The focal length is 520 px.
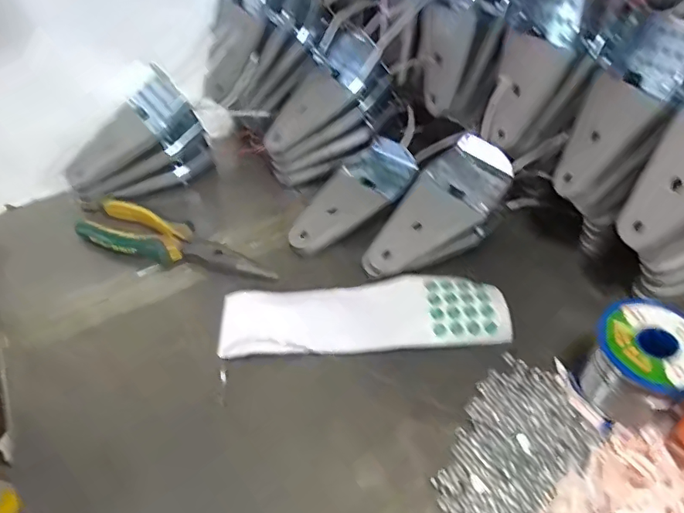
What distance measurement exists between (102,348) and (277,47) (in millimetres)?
313

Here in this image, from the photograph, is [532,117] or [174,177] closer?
[532,117]

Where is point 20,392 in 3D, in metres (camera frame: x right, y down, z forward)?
(-0.241, 0.102, 0.391)

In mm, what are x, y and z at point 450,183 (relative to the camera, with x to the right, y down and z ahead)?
(95, -64, 454)

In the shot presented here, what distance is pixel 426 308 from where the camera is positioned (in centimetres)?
40.6

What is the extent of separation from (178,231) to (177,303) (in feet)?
0.262

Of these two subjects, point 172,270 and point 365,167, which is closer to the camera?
point 172,270

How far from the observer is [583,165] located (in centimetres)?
40.9

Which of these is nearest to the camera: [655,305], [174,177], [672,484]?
[672,484]

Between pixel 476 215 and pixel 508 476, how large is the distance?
19.9 cm

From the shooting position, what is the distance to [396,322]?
40.0 cm

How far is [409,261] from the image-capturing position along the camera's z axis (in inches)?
16.99

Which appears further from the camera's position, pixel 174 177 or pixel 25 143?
pixel 25 143

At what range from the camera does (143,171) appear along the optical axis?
0.505m

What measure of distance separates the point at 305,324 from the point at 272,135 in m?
0.200

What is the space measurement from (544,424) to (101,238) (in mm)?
393

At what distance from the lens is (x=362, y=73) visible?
0.483 meters

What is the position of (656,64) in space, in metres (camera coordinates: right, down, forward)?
(0.216, -0.132, 0.357)

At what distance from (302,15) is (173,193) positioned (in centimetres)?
21.9

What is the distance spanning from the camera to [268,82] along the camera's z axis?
52.5cm

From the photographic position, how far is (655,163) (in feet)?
1.182

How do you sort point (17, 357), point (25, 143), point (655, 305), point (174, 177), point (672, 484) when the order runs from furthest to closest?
1. point (25, 143)
2. point (174, 177)
3. point (17, 357)
4. point (655, 305)
5. point (672, 484)

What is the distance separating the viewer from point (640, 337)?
0.326 metres
